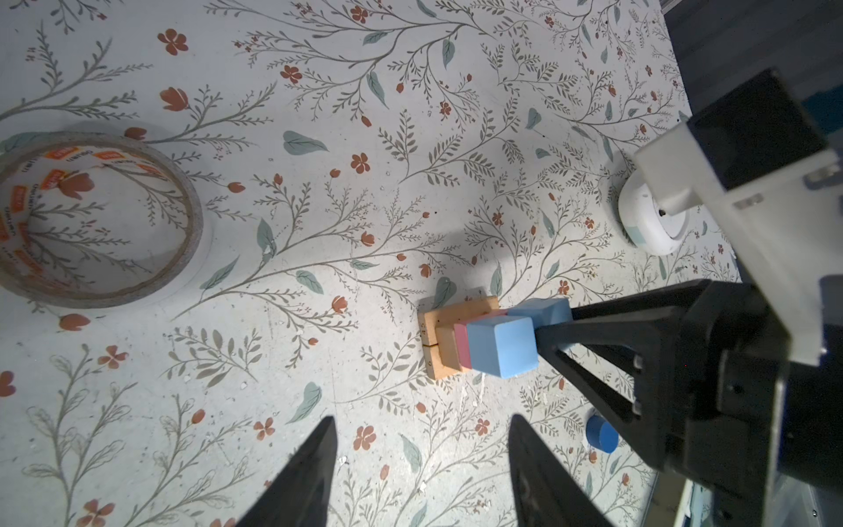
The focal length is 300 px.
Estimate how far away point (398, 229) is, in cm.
25.4
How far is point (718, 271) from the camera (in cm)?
47.1
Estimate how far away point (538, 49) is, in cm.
36.4
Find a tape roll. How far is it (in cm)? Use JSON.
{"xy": [106, 235], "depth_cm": 17.5}
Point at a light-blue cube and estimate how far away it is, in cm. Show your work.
Location: (502, 337)
Edge pixels: (470, 351), (535, 342)
Apparent size = √((535 - 470)² + (351 - 342)²) = 66 px
Actual size ≈ 4.1 cm
Distance from the camera = focal length · actual size / apparent size = 300 · 4.1 / 66 = 18.6 cm
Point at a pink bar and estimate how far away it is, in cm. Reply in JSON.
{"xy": [461, 333], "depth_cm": 20.3}
